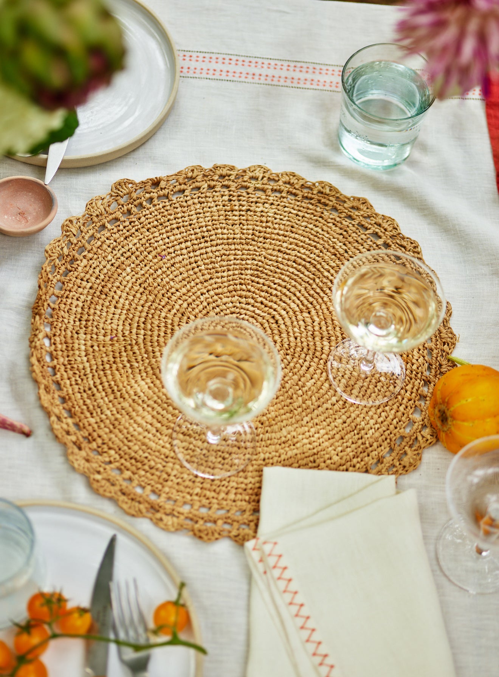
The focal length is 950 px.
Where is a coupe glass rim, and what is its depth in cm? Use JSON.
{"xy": [235, 323], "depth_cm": 79.6}
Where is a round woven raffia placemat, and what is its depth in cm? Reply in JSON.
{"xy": [200, 277], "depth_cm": 85.4}
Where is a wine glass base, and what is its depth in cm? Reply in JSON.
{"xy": [213, 447], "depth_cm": 80.0}
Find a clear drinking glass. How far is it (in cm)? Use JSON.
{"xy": [218, 391], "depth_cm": 79.6}
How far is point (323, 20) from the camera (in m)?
0.980
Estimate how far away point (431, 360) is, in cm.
83.7
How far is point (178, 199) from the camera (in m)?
0.879
